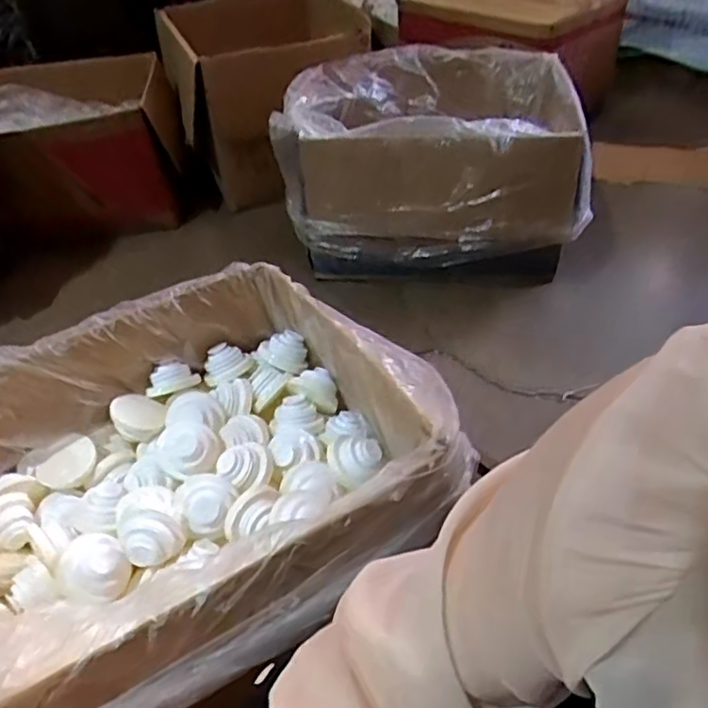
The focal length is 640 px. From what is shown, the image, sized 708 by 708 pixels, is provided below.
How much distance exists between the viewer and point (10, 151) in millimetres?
1378

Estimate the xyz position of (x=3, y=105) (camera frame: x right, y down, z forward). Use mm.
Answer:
(-920, -653, 1699)

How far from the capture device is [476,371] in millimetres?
1282

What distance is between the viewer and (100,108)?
1747 millimetres

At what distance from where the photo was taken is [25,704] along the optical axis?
1.768 feet

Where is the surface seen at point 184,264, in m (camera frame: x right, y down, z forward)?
(-0.433, -0.229, 1.645)

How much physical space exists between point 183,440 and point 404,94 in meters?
1.08

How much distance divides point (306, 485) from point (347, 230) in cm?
71.1

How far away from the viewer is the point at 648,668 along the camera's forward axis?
8.95 inches

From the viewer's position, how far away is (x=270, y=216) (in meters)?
1.62

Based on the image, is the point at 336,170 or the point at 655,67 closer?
the point at 336,170

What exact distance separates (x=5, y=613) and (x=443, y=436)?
0.54 m

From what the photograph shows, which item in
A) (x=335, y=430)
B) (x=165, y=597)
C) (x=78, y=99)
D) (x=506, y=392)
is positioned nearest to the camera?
(x=165, y=597)

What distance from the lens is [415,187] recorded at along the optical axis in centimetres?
127.5

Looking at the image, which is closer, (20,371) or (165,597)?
(165,597)

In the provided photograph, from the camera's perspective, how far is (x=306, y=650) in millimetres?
378

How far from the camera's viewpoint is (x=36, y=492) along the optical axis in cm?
85.2

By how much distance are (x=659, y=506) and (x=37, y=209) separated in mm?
1537

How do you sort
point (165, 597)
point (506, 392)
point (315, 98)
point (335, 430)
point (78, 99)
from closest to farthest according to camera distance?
point (165, 597), point (335, 430), point (506, 392), point (315, 98), point (78, 99)

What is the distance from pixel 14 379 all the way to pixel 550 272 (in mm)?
1086

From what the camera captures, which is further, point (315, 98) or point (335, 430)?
point (315, 98)

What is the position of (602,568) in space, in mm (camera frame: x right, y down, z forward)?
(83, 72, 214)

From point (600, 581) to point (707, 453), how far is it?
0.06 meters
